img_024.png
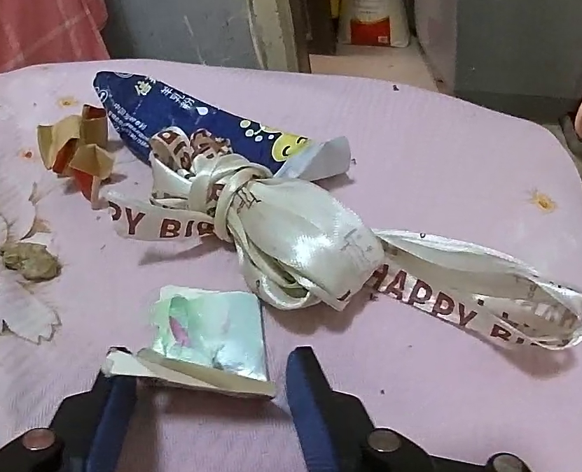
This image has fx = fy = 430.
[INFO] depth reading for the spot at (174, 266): 15 centimeters
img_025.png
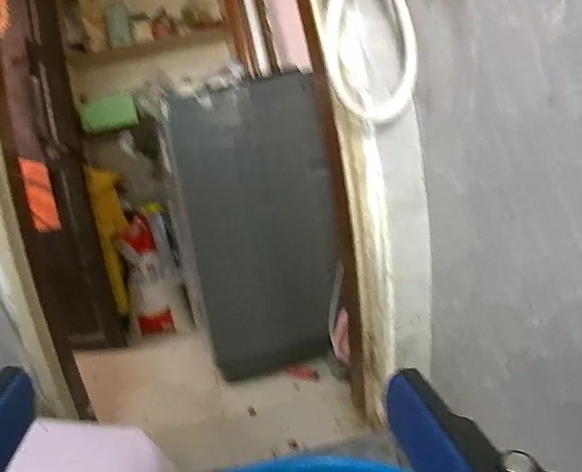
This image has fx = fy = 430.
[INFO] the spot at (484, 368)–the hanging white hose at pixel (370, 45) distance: 63 centimeters
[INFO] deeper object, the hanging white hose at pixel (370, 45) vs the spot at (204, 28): the spot at (204, 28)
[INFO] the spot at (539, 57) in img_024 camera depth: 86 centimeters
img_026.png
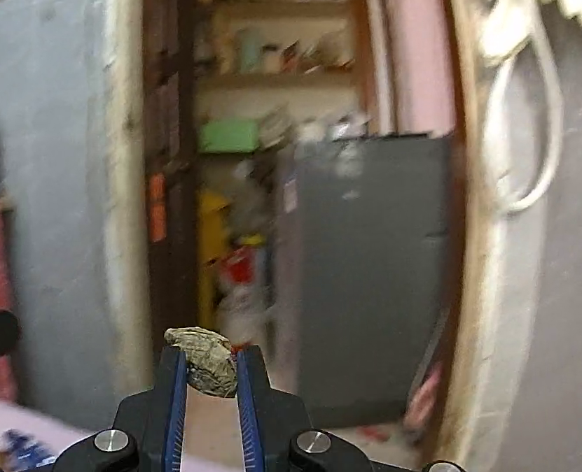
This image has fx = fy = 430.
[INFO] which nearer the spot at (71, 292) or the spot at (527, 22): the spot at (527, 22)
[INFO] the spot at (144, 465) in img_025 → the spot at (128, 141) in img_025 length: 149 centimeters
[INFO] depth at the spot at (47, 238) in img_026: 72 centimeters
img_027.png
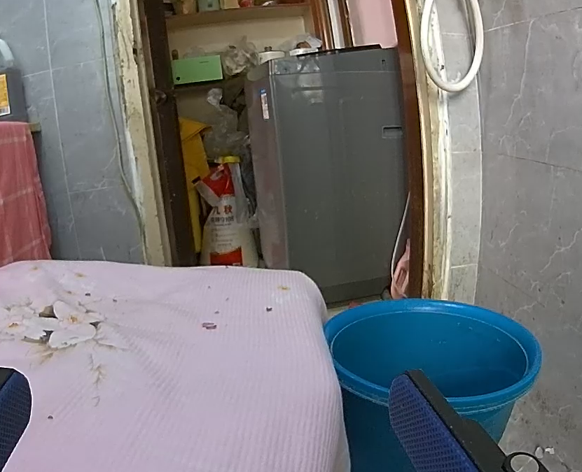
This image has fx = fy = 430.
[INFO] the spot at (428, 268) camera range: 111 centimeters
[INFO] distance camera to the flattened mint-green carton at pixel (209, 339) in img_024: 12 centimeters
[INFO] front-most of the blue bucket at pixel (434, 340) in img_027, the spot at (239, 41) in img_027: the blue bucket at pixel (434, 340) in img_027
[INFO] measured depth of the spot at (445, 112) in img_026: 130 centimeters
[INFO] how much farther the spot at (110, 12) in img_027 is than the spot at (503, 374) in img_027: 33 centimeters
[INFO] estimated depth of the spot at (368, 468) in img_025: 37 centimeters
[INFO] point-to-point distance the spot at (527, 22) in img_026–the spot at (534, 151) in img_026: 26 centimeters
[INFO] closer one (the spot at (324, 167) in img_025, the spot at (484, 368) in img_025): the spot at (484, 368) in img_025
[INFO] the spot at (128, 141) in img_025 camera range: 161 centimeters
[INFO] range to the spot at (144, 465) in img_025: 34 centimeters
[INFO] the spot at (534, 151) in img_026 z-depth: 75 centimeters
